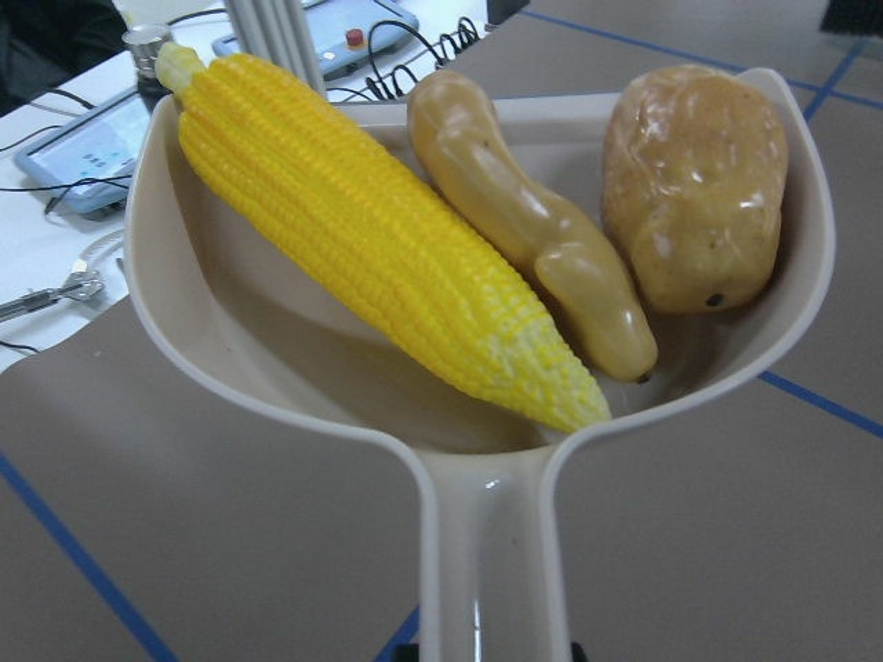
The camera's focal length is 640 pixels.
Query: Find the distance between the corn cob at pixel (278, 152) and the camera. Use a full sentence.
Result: The distance from the camera to the corn cob at pixel (278, 152) is 18.2 centimeters.
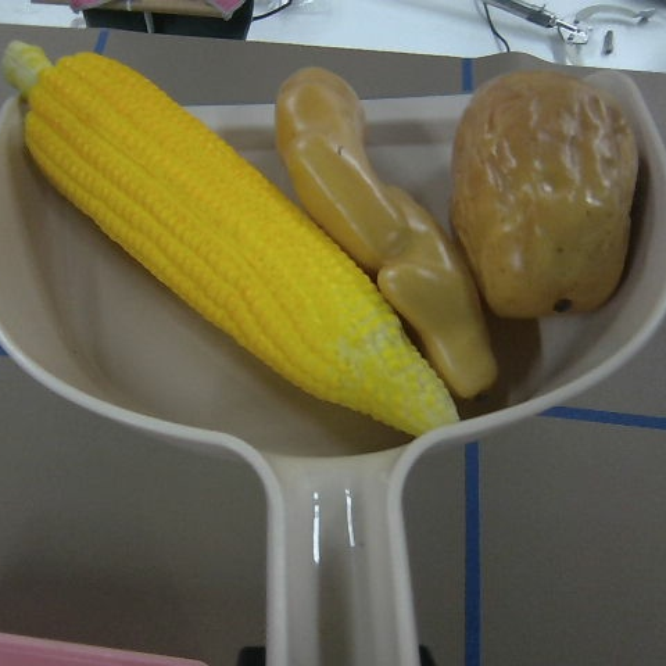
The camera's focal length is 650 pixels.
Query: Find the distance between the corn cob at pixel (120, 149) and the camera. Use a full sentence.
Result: The distance from the camera to the corn cob at pixel (120, 149) is 18.8 centimeters.
